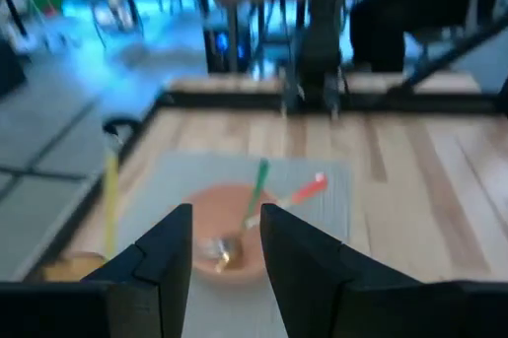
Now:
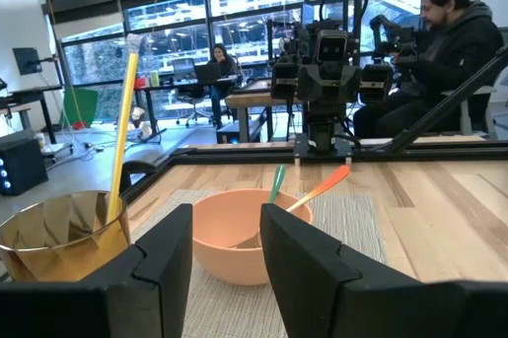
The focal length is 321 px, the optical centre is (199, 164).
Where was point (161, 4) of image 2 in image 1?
out of view
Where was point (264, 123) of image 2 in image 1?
[255, 13]
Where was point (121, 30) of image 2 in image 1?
out of view
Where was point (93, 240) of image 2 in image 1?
hidden
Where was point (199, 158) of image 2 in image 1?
[185, 102]
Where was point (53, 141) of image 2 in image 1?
[24, 33]
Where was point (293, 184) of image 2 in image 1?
[278, 146]
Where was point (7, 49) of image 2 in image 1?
out of view
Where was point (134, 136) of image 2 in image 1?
[114, 27]
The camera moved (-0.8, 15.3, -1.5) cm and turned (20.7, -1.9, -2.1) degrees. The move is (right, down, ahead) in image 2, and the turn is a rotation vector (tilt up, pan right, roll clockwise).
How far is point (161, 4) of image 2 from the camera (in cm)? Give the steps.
In image 1: out of view, so can't triangulate
Estimated depth: about 464.5 cm
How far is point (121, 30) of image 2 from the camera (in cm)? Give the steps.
In image 1: out of view, so can't triangulate
Estimated depth: about 491.3 cm
